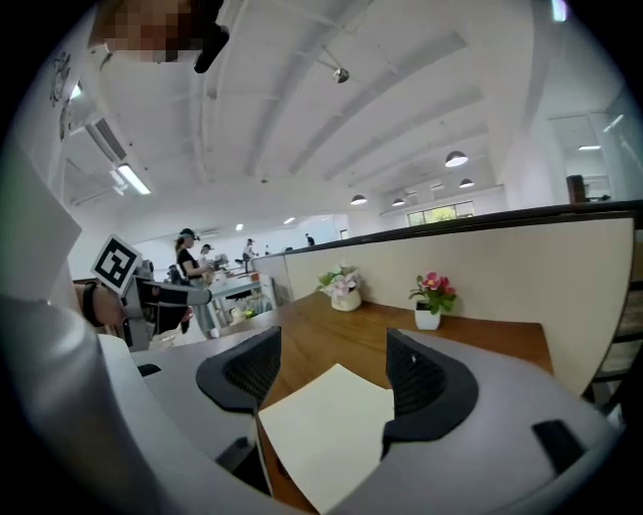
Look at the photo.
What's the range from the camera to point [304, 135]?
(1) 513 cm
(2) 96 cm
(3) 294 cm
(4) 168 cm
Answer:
3
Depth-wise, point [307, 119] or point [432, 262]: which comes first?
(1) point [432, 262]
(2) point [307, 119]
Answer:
1
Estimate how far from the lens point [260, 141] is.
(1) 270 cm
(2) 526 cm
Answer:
1
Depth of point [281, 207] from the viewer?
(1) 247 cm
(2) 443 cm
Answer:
2
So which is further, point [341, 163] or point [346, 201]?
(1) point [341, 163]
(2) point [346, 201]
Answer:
2
